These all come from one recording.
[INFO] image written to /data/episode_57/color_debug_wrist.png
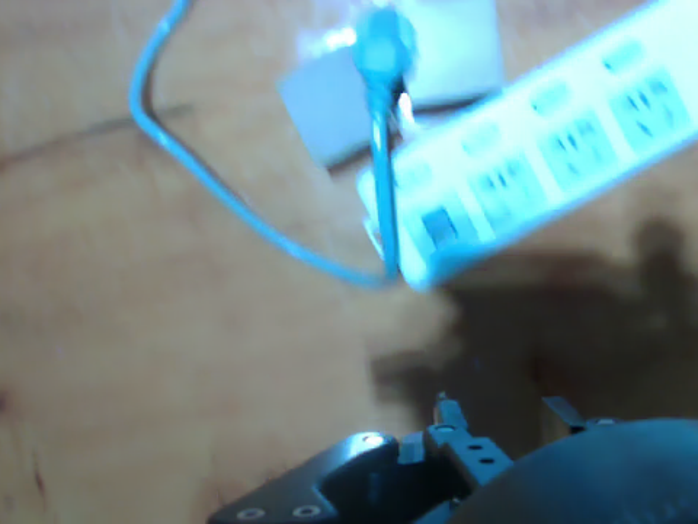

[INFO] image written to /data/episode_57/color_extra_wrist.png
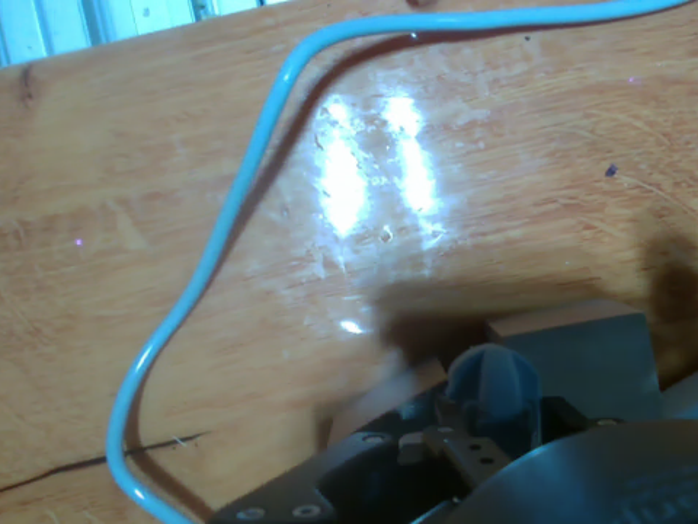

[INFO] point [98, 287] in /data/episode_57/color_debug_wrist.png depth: 41.9 cm.
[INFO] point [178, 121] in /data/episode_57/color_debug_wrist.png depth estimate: 40.0 cm.
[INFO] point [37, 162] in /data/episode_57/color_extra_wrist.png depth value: 28.1 cm.
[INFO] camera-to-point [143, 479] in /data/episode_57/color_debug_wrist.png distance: 43.4 cm.
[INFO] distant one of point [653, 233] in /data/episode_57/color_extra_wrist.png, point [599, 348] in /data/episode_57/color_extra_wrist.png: Point [653, 233] in /data/episode_57/color_extra_wrist.png.
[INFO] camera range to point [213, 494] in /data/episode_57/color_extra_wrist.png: 28.1 cm.
